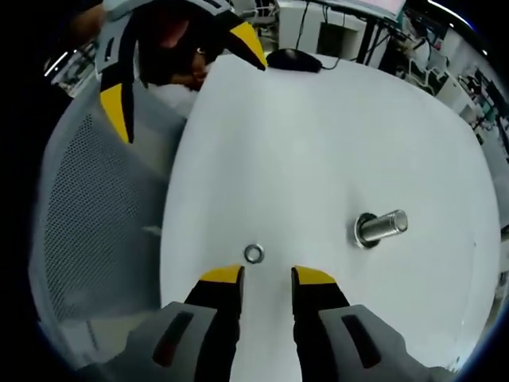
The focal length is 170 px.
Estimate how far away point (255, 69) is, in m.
0.260
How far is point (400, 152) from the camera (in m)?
0.184
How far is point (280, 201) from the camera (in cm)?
17.0
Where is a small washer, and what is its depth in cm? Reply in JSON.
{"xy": [254, 254], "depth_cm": 15.3}
